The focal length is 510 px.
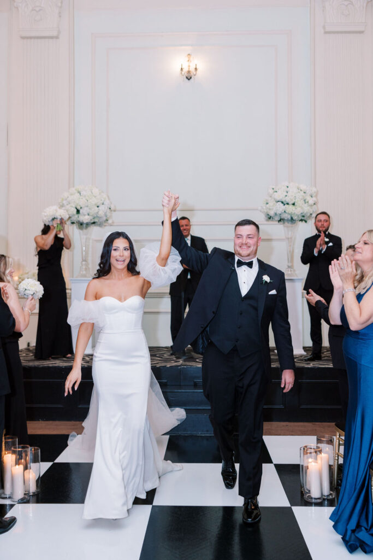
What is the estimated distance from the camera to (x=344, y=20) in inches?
297

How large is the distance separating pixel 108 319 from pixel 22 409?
1.14 metres

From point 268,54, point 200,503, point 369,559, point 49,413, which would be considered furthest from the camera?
point 268,54

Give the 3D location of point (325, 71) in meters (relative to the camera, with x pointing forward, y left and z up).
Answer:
(7.63, -2.07, 3.10)

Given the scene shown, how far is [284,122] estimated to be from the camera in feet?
25.4

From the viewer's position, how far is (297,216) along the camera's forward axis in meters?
5.97

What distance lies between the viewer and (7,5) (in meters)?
7.76

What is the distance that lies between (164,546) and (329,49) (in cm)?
724

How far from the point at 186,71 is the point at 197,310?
5620 millimetres

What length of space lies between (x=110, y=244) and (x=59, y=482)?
1.70 m

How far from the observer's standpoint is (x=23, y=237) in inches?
305

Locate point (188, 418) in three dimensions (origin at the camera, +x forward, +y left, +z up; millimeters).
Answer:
(4730, -15, -1277)

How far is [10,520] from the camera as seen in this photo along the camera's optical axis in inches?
114

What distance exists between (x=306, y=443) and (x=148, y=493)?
5.34 feet

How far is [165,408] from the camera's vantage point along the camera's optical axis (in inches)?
152

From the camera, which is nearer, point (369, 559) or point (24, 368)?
point (369, 559)

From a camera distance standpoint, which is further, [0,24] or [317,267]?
[0,24]

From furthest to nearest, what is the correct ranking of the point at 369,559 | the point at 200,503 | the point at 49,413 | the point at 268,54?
the point at 268,54, the point at 49,413, the point at 200,503, the point at 369,559

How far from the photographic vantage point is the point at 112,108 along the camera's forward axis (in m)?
7.84

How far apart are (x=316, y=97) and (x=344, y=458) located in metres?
6.13

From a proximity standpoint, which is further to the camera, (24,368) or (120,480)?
(24,368)

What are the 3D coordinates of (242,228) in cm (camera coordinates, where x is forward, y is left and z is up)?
(314, -34, 32)

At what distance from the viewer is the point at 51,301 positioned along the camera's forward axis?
612 cm
